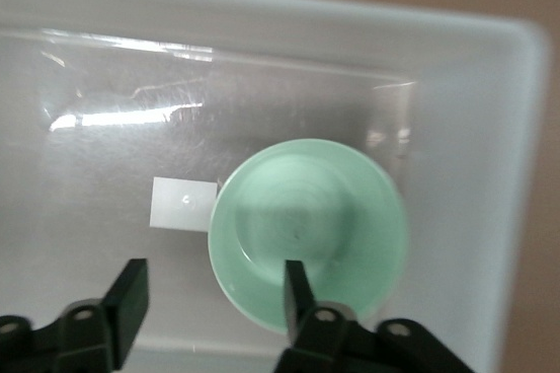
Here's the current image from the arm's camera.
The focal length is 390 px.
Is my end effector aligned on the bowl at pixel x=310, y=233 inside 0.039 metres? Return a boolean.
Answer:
false
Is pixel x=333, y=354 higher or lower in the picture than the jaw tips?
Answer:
lower
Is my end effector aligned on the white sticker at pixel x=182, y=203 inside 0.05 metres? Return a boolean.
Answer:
true
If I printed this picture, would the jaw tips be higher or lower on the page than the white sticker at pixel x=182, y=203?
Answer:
lower
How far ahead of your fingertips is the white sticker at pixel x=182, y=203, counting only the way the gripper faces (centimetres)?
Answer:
11.4 centimetres
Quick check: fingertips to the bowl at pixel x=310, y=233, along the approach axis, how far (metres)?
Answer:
0.118 metres
